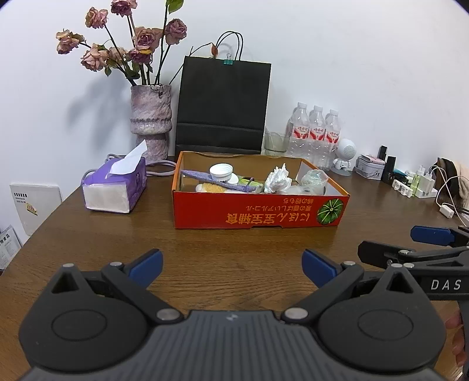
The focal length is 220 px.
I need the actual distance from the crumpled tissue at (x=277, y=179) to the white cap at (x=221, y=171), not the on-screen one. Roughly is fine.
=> 114 millimeters.
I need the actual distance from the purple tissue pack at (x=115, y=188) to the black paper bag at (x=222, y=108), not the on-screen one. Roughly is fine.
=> 381 millimeters.
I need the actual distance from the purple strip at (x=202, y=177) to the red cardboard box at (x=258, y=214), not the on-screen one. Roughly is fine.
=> 118 millimeters.
